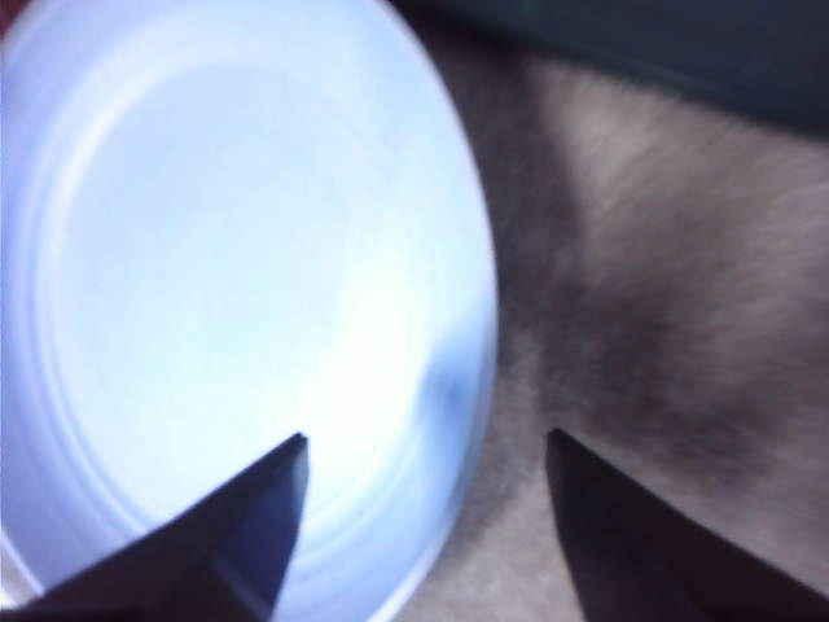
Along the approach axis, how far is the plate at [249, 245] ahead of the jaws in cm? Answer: Ignoring sideways offset, the plate at [249, 245] is ahead of the fingertips along the gripper's pointing direction by 6.5 cm.
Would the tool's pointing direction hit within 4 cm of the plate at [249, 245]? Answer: no
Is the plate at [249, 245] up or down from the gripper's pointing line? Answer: In the gripper frame, the vertical direction toward the plate at [249, 245] is up.
